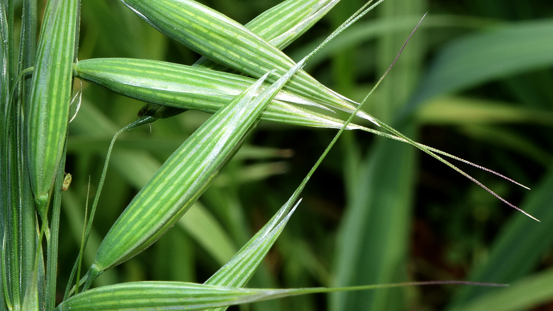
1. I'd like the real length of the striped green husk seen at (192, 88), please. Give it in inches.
Roughly 1.0 inches at its longest.
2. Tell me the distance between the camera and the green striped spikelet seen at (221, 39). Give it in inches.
Its depth is about 3.1 inches.
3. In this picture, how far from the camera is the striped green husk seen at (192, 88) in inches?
Close to 3.1 inches.
